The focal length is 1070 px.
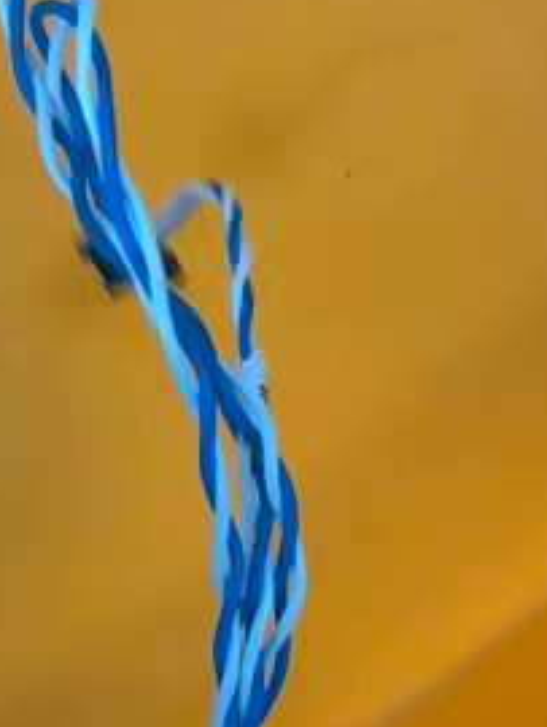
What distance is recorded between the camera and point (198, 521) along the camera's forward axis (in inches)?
7.58

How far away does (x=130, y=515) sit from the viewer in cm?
19.1

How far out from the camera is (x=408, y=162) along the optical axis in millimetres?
171

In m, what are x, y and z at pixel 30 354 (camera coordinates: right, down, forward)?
(-0.041, -0.001, 0.179)

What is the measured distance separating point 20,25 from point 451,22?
6.5cm

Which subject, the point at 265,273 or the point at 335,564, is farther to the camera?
the point at 335,564

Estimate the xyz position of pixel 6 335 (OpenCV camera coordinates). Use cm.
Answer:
(-4.5, -0.5, 17.7)

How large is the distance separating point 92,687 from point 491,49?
13.7cm

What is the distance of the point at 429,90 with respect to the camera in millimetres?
167

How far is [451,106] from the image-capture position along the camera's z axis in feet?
0.552

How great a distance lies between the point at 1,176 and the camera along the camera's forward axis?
0.550 feet

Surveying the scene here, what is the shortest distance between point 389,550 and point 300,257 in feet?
0.192

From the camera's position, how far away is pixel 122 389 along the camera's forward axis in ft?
0.597

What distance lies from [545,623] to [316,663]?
0.044 meters

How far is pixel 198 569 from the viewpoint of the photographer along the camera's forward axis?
0.196 metres

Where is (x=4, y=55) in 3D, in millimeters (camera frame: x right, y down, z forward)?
(-41, -47, 161)

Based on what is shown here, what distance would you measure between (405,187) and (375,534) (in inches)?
2.51

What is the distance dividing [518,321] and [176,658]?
9.0cm

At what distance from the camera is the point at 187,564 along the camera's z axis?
0.642 ft
